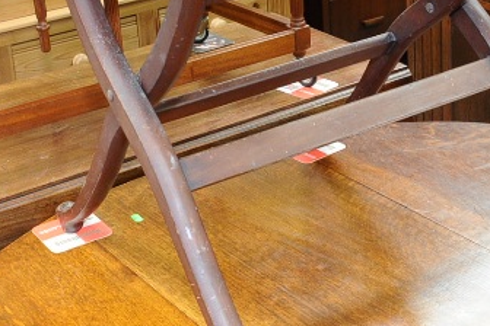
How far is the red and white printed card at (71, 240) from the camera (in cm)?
159.5
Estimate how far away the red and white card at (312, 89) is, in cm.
217.2
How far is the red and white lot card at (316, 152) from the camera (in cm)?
183.3
